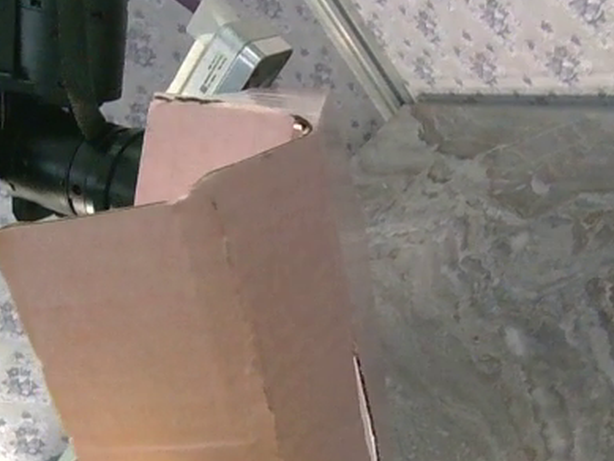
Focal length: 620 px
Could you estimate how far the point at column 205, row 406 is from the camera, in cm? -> roughly 7.4 cm
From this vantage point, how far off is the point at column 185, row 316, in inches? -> roughly 2.8 in
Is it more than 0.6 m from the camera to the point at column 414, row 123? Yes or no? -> yes
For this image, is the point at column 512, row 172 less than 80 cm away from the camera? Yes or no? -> yes
